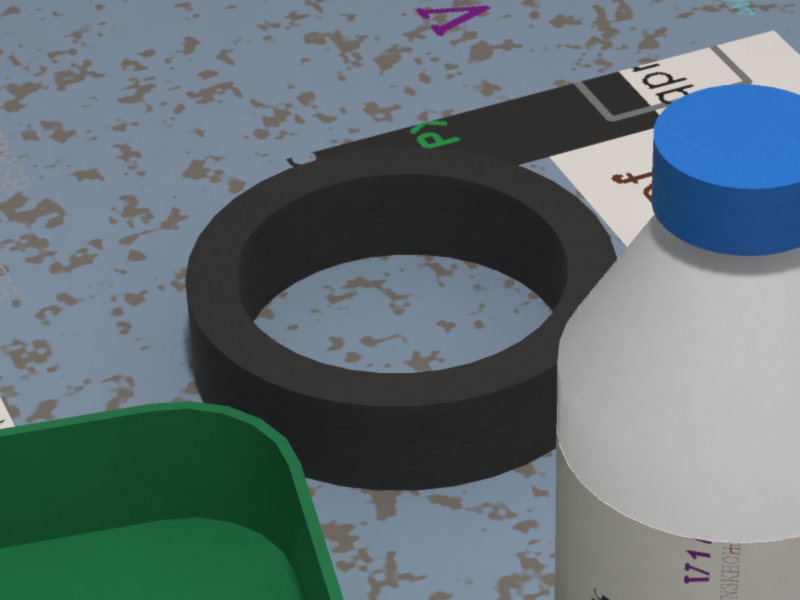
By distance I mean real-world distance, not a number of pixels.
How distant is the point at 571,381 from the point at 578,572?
1.51 inches

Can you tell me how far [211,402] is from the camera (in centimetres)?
61.3

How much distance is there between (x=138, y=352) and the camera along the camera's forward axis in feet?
2.087

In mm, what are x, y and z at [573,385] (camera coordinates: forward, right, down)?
(455, 29, 14)

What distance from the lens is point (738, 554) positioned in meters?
0.449

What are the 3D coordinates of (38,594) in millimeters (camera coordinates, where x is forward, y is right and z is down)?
(567, -76, 62)

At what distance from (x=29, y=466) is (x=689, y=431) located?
0.179 meters

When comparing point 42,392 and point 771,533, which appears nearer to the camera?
point 771,533

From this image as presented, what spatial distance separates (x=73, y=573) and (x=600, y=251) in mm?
143

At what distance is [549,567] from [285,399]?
0.223 ft

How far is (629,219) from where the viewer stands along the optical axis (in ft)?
2.208

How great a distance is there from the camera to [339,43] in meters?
0.742

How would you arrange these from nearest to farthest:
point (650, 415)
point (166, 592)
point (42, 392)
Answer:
1. point (650, 415)
2. point (166, 592)
3. point (42, 392)

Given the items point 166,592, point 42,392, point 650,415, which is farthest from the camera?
point 42,392

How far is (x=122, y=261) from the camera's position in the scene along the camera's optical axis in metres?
0.665

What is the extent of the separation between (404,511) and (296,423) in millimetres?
30

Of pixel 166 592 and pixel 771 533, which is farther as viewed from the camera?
pixel 166 592

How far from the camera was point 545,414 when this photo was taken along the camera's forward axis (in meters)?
0.596

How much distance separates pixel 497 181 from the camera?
646 mm

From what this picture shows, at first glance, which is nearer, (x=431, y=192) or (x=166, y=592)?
(x=166, y=592)

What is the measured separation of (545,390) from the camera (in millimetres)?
592

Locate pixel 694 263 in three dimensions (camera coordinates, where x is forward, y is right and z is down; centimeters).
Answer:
(43.6, 4.7, -0.6)
